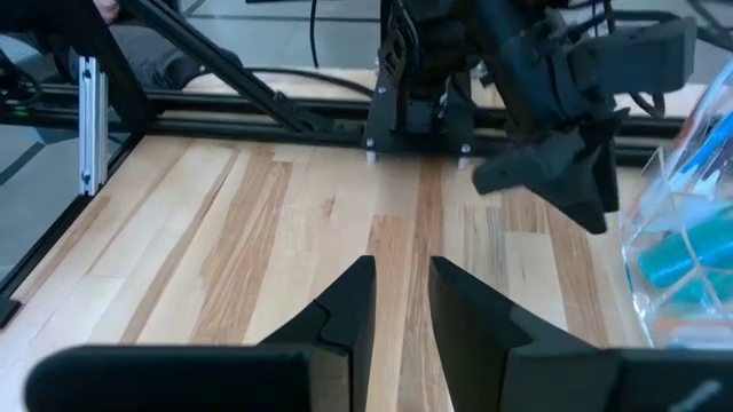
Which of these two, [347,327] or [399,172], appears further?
[399,172]

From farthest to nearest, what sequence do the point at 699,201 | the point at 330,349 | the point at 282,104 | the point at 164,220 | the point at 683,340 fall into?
the point at 282,104 > the point at 164,220 > the point at 699,201 > the point at 683,340 > the point at 330,349

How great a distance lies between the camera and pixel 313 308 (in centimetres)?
7.2

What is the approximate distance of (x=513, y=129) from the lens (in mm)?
276

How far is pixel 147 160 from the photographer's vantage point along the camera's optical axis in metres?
0.459

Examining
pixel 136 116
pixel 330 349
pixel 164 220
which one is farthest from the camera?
pixel 136 116

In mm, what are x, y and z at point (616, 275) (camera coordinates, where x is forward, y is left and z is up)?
(330, -224, -61)

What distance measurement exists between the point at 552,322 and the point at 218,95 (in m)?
0.481

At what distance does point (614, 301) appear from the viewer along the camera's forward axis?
12.37 inches

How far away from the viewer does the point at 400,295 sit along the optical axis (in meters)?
0.327

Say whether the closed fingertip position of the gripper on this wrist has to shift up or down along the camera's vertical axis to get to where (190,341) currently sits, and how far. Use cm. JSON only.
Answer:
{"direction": "down", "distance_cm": 9.4}

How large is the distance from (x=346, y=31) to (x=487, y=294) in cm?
267.6

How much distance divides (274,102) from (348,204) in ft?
0.488

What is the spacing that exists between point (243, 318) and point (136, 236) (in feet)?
0.525

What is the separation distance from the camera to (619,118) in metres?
0.265

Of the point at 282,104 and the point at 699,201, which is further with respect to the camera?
the point at 282,104

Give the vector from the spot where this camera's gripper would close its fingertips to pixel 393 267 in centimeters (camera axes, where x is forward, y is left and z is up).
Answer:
(23.7, -1.4, -3.7)

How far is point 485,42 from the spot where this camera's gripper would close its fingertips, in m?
0.208

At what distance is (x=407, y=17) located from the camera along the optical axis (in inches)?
12.88

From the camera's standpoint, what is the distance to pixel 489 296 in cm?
7.6

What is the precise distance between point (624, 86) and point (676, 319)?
0.632ft

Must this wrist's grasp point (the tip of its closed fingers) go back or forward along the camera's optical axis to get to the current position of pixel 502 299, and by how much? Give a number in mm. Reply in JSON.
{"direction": "back", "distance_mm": 34}

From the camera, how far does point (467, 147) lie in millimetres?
410

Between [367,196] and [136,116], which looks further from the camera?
[136,116]

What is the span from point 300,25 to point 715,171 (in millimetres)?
2684

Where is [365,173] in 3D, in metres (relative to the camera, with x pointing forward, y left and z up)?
(0.428, 0.001, 0.039)

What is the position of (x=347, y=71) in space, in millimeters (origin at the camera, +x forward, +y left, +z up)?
(567, 30, 208)
